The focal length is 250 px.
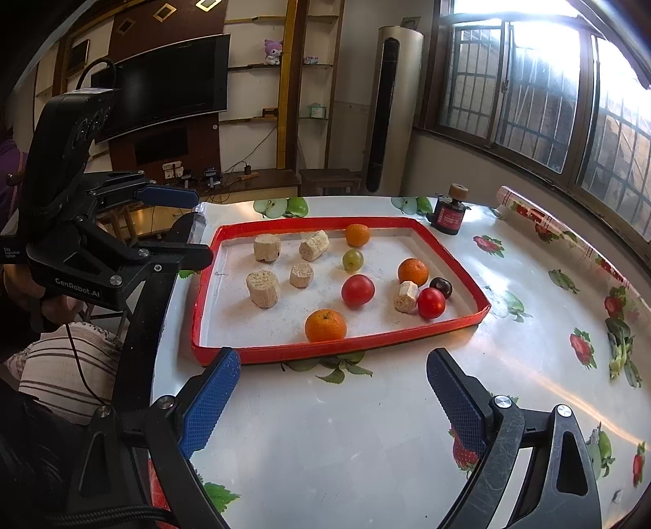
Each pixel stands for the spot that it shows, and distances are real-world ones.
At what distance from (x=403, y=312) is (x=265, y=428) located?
17.8 cm

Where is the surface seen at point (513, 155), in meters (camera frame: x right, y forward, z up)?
(1.170, 1.151, 0.808)

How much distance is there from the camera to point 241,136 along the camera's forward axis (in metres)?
1.759

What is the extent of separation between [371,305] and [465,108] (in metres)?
2.184

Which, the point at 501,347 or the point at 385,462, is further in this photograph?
the point at 501,347

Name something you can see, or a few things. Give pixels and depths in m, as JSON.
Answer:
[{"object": "small red-and-black jar", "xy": [448, 214], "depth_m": 0.406}, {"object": "dark plum", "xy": [441, 287], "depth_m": 0.268}, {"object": "green grape", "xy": [352, 259], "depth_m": 0.297}, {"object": "red-rimmed tray", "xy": [467, 277], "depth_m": 0.276}]

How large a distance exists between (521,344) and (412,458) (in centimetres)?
19.8

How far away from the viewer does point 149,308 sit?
0.722 ft

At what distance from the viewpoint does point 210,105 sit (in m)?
1.410

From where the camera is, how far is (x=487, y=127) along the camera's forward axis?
1.353 meters

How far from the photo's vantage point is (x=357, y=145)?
6.590 ft

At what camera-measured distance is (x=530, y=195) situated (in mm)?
1025

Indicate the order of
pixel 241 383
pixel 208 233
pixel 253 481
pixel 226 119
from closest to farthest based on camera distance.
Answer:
pixel 253 481 → pixel 241 383 → pixel 208 233 → pixel 226 119

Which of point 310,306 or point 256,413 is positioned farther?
point 310,306

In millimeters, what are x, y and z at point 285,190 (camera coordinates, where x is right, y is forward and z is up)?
(-350, 1759, 670)

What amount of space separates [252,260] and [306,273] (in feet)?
0.277

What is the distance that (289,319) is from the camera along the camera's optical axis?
240 millimetres

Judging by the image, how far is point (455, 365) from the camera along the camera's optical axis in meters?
0.093
